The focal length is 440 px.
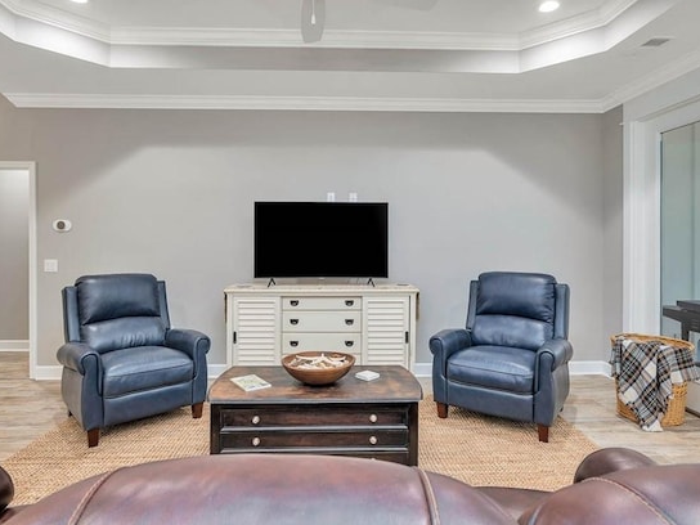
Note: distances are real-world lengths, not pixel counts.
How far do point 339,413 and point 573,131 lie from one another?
381 centimetres

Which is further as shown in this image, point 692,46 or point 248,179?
point 248,179

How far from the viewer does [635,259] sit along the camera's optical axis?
409cm

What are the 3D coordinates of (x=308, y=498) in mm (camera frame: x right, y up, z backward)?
(-50, -279, -512)

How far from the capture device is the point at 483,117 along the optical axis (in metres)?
4.39

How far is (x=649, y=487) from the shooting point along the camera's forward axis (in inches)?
22.6

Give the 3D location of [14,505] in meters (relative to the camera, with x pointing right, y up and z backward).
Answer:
(-1.61, -1.17, -2.04)

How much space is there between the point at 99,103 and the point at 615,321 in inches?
213

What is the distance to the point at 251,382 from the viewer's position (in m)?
2.46

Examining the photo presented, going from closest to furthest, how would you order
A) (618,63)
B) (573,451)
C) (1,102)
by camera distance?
(573,451), (618,63), (1,102)

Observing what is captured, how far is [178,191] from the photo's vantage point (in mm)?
4223

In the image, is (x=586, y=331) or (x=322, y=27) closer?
(x=322, y=27)

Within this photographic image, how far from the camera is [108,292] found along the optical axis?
3.27 m

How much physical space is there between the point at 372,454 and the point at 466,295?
2457 mm

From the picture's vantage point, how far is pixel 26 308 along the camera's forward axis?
5293mm

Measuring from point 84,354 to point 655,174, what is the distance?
4.80 meters

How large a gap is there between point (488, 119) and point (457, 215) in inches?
39.7

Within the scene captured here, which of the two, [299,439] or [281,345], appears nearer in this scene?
[299,439]

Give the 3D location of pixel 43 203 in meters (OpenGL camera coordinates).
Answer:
(-2.98, 0.57, -4.14)

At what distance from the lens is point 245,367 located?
9.25 ft

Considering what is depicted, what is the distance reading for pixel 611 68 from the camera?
3.57 m

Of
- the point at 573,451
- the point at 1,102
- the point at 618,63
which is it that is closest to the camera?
the point at 573,451

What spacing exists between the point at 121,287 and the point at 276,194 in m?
1.65
